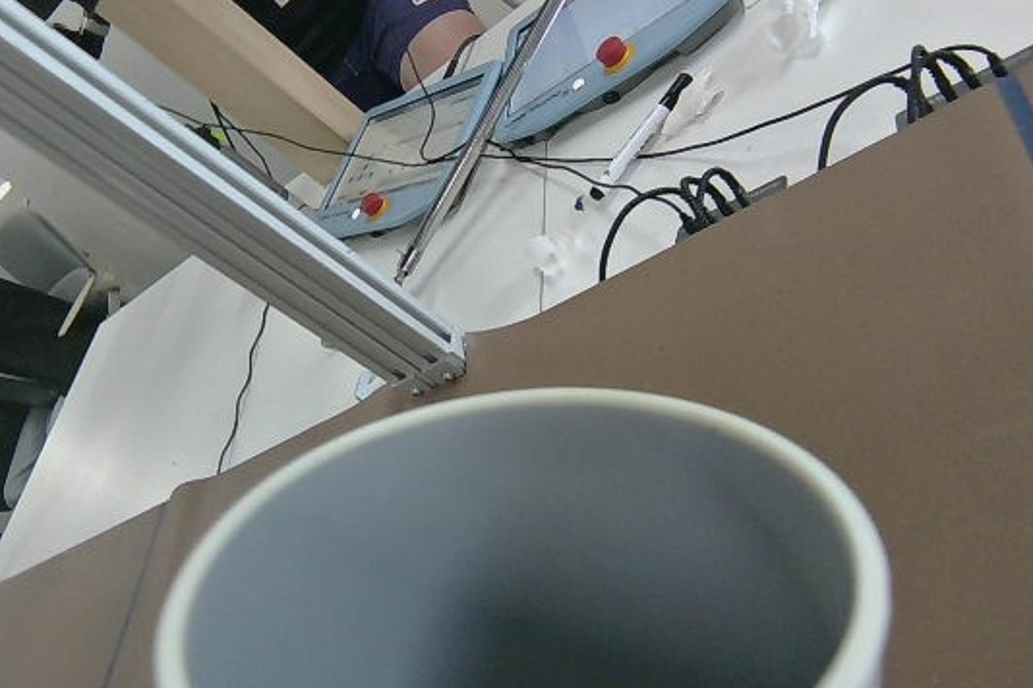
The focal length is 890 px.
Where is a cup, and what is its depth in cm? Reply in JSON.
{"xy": [532, 586], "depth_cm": 14.4}
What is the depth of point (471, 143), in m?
0.947
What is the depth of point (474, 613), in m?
0.145
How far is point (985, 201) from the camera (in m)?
0.434
